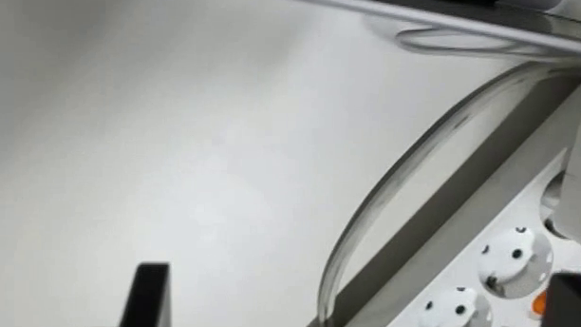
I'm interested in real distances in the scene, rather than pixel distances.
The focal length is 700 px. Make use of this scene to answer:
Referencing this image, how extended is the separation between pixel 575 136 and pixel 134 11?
0.740 ft

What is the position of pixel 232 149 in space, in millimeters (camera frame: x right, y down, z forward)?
(-32, -7, 374)

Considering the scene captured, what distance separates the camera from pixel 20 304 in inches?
14.82

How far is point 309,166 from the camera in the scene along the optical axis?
1.258 feet

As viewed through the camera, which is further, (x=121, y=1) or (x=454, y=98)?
(x=454, y=98)

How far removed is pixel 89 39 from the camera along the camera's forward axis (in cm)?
34.7

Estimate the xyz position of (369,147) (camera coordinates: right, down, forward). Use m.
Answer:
(0.042, -0.008, 0.387)

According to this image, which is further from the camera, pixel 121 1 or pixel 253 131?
pixel 253 131

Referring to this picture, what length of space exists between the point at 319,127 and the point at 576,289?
237 millimetres

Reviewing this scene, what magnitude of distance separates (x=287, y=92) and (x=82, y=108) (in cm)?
10.7

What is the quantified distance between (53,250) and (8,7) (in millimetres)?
129

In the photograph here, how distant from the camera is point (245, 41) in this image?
36.1 centimetres

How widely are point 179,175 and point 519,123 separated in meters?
0.188

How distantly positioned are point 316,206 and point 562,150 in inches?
4.99

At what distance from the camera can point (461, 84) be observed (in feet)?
1.265

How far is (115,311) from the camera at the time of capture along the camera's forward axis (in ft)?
1.270

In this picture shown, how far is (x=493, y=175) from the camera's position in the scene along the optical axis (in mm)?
391

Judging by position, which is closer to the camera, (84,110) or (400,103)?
(84,110)

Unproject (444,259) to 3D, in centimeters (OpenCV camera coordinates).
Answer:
(8.0, 5.0, 36.9)

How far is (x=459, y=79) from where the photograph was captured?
1.263 feet

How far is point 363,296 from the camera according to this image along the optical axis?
0.407m

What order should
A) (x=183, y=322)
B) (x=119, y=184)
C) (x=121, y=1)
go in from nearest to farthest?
(x=121, y=1), (x=119, y=184), (x=183, y=322)

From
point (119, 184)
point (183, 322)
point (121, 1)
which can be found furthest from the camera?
point (183, 322)
